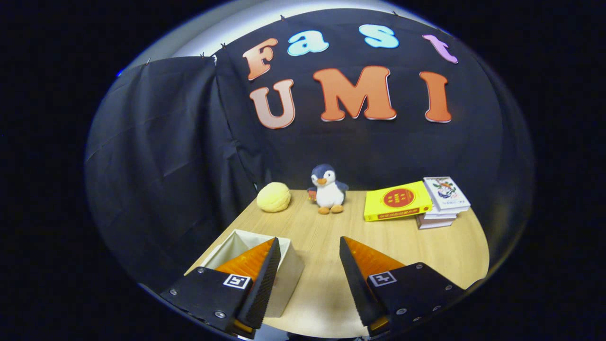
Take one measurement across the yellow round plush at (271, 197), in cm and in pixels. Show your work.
Real span ≈ 15.6 cm
Edge pixels: (257, 197), (290, 197)
Apparent span = 290 - 257 = 33 px
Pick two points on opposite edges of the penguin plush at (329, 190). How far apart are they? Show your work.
Real span ≈ 13.7 cm
Edge pixels: (314, 186), (344, 194)
Apparent span = √((344 - 314)² + (194 - 186)²) = 31 px
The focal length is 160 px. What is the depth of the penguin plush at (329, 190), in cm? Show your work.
Distance = focal length · real span / apparent span = 160 · 13.7 / 31 = 70.7 cm
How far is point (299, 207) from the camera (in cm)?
72.8
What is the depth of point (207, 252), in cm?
50.2
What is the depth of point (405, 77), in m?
0.458
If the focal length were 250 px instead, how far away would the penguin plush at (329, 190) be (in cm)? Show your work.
Distance = focal length · real span / apparent span = 250 · 13.7 / 31 = 110.5 cm
